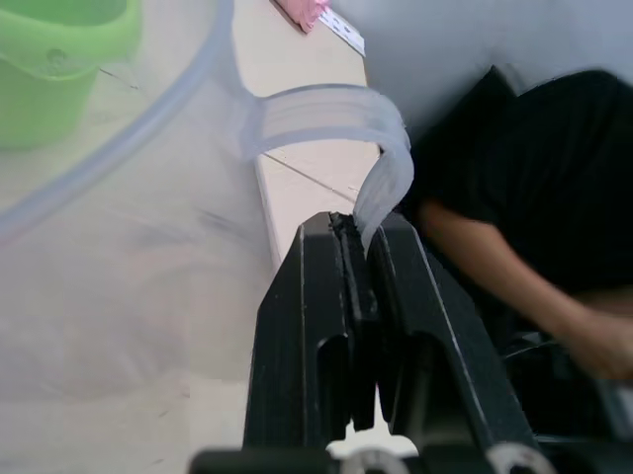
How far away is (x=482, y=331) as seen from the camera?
0.060 metres

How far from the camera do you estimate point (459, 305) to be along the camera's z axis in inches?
2.41

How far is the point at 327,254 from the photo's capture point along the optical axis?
68 millimetres

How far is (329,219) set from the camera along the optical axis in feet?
0.257

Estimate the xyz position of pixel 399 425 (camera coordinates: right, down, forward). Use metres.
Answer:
(0.014, 0.033, 0.066)

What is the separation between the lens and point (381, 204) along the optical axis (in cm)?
7.3

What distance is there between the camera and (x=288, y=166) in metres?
0.329

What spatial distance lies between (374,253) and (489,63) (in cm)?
86.5

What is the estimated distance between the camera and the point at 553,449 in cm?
5.8

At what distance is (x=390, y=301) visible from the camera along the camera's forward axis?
0.199 ft

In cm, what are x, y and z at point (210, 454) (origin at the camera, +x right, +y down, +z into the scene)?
(-1.5, 3.1, 5.4)

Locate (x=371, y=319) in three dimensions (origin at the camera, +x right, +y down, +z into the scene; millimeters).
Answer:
(8, 13, 61)

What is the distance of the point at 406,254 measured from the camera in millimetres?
67
